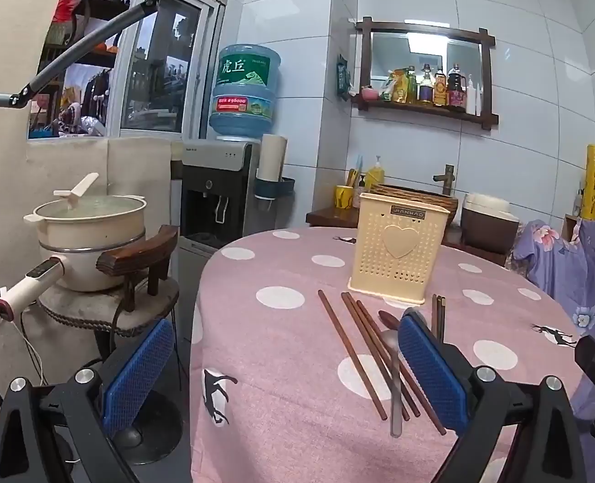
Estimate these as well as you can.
What's the straight distance from the point at (366, 452) over to the point at (498, 311)? (Unit: inches) Round it. about 15 inches
How far does the camera sit from the point at (366, 452)? (Unit: inches) Round it. about 7 inches
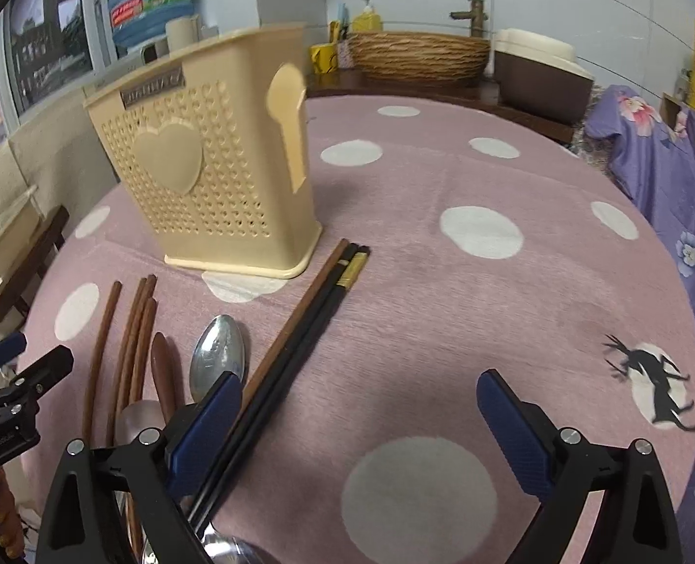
What's the straight distance from the point at (397, 272) over to the point at (431, 464)? (Unit: inches) Round it. about 5 inches
How far does the camera sit from the point at (576, 238)? (Unit: inches) Round it. about 8 inches
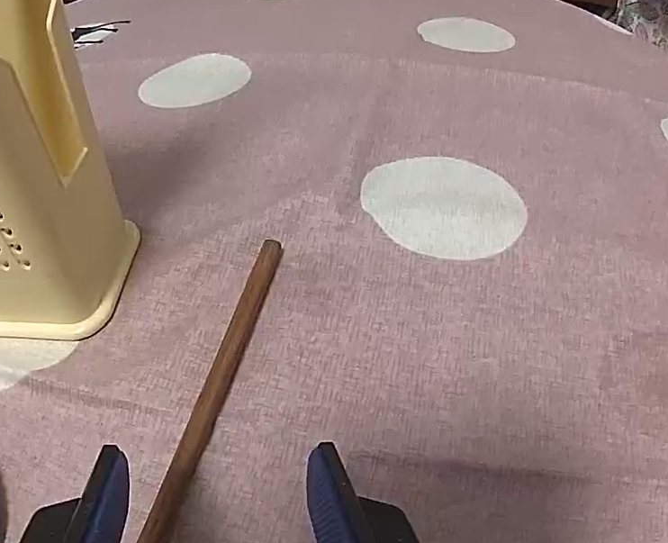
What's the straight distance from the point at (303, 332) over to the point at (50, 408)? (Unit: inches) Round it. about 4 inches
How far does the camera sit from the point at (85, 20)? (Unit: inches) Round it. about 18 inches
